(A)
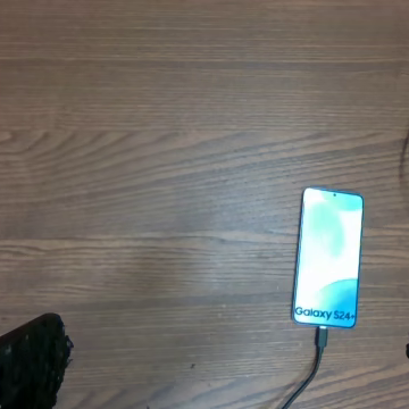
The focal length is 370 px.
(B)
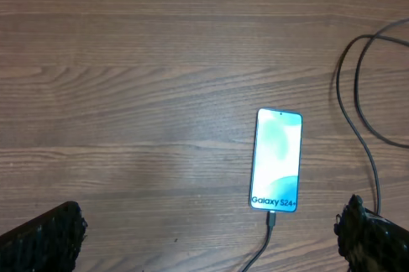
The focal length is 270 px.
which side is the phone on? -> right
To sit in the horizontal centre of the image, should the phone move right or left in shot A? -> left
